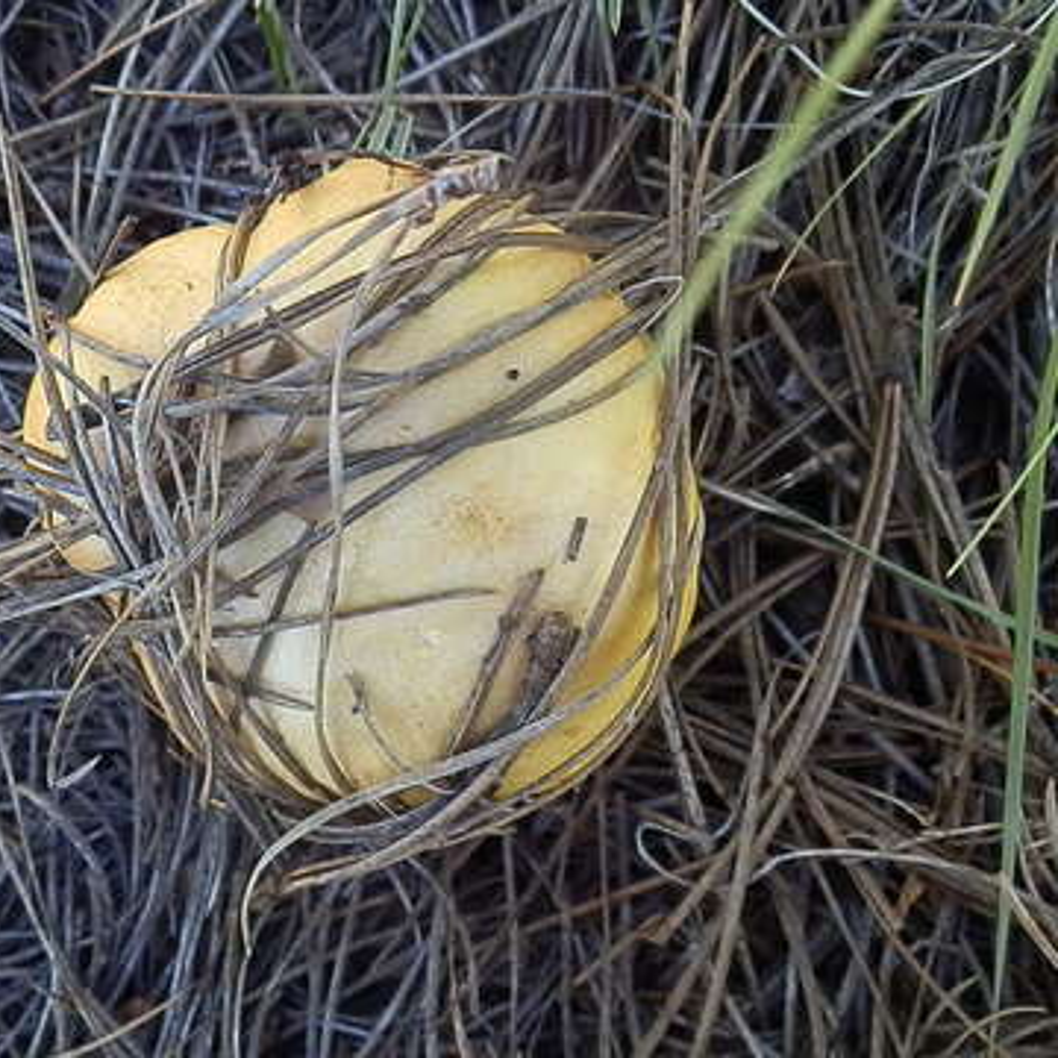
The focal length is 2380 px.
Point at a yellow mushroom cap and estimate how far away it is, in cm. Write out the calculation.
Location: (436, 512)
Edge pixels: (295, 195), (553, 783)
Span in pixels = √((553 − 295)² + (783 − 195)²) = 642 px
Real span ≈ 7.6 cm
Depth = focal length × real span ÷ span in pixels = 2380 × 7.6 ÷ 642 = 28.2 cm
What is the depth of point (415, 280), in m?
0.281
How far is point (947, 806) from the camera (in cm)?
33.8
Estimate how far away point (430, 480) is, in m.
0.278
